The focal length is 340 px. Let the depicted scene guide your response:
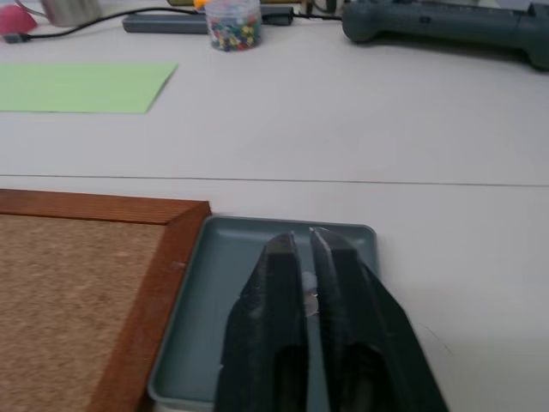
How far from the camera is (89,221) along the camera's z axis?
0.18m

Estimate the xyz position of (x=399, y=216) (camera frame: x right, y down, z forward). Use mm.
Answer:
(74, 6, 194)

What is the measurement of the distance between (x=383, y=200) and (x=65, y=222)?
0.595 ft

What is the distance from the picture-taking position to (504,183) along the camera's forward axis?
21.0 cm

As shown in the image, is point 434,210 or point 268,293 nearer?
point 268,293

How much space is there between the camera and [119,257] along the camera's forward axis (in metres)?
0.17

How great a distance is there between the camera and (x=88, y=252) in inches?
6.67

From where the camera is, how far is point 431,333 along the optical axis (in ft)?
0.47

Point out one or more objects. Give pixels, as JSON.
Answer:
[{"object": "tray", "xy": [222, 283]}]

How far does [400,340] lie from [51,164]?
0.26m

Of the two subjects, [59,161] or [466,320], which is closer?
[466,320]

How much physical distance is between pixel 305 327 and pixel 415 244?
0.14 meters

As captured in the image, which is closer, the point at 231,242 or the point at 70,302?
the point at 70,302

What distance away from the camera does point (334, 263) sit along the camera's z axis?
7.4cm

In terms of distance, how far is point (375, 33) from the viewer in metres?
0.35

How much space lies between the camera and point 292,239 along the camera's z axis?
0.292 ft

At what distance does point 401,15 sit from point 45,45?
409mm

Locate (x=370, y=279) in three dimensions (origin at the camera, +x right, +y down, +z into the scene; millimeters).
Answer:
(21, 15, 71)
